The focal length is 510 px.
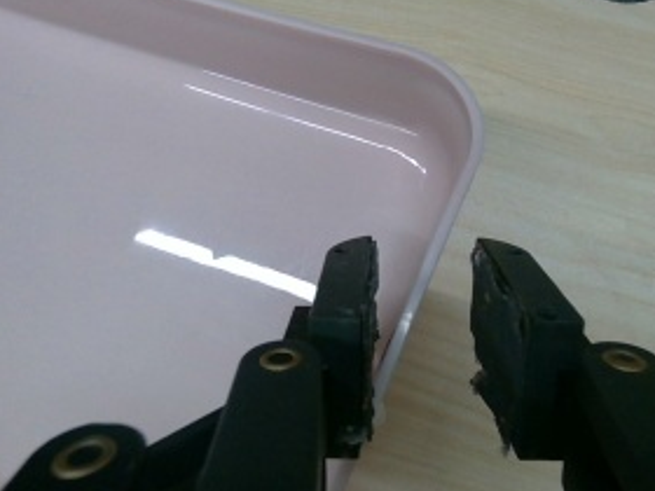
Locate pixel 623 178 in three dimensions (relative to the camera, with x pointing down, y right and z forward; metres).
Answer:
(-0.027, 0.120, 0.195)

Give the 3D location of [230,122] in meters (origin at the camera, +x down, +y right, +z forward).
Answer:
(-0.048, -0.037, 0.202)

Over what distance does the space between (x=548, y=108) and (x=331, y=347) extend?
7.04 inches

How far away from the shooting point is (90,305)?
200 millimetres

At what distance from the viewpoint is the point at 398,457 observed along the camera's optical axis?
0.613ft

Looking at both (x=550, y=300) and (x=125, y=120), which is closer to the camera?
(x=550, y=300)

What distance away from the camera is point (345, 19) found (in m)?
0.24

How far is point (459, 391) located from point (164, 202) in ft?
0.44

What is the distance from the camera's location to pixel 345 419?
7.9 cm

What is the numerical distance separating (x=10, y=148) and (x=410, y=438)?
0.20 m

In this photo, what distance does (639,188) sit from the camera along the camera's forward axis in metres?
0.19

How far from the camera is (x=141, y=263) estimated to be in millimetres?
200

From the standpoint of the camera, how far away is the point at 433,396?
0.19m

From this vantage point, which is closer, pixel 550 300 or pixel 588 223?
pixel 550 300

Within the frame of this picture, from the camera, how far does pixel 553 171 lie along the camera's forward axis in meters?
0.20

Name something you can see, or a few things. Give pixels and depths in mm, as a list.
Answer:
- pink lid (120, 202): 207 mm

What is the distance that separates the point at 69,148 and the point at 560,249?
0.20 m

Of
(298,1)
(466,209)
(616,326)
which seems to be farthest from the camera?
(298,1)
